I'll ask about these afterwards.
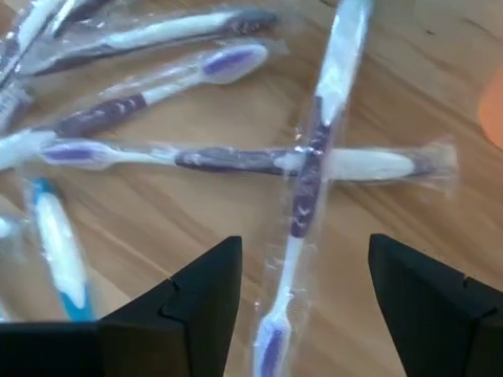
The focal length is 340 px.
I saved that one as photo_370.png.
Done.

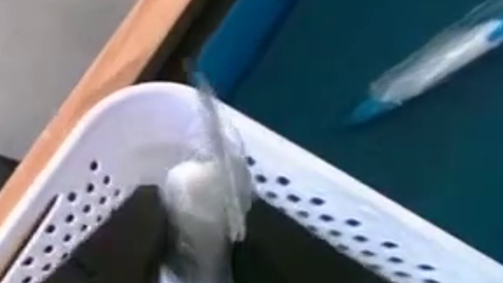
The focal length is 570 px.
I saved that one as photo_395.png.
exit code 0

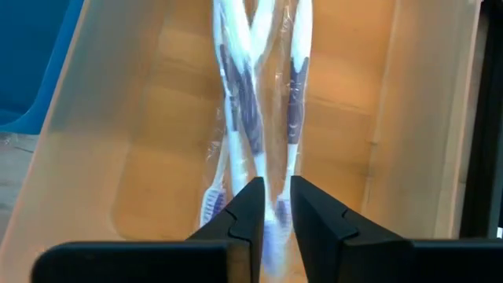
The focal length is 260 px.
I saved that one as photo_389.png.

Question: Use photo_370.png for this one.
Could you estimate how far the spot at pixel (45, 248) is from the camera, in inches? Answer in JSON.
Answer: {"value_in": 7.0}

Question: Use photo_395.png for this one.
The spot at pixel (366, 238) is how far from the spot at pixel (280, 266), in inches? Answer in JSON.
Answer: {"value_in": 3.7}

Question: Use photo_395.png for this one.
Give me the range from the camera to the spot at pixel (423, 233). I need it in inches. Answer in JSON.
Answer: {"value_in": 5.9}

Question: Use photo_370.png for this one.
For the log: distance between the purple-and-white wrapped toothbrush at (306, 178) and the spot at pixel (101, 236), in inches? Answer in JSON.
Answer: {"value_in": 4.3}

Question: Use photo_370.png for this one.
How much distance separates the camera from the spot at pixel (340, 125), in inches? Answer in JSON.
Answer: {"value_in": 6.1}

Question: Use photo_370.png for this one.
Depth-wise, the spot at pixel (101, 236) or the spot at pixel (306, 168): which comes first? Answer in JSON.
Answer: {"value": "spot at pixel (306, 168)"}

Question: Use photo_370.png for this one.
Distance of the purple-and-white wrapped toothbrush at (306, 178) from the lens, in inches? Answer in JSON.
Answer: {"value_in": 5.9}

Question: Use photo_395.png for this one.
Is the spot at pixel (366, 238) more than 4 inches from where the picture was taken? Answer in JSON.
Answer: {"value": true}

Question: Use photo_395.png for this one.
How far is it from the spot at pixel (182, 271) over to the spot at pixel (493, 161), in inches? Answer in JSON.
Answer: {"value_in": 6.8}

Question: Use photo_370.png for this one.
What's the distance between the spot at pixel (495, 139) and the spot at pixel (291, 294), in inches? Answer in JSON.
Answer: {"value_in": 4.5}

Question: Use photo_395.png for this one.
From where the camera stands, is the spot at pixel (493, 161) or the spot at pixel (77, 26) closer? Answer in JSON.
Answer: {"value": "spot at pixel (493, 161)"}

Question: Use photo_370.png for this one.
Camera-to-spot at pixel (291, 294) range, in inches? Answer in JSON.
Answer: {"value_in": 6.1}

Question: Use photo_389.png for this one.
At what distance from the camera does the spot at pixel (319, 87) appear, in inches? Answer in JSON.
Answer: {"value_in": 7.3}

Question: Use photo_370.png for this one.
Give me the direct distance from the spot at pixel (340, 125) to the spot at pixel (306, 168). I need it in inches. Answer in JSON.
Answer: {"value_in": 1.0}

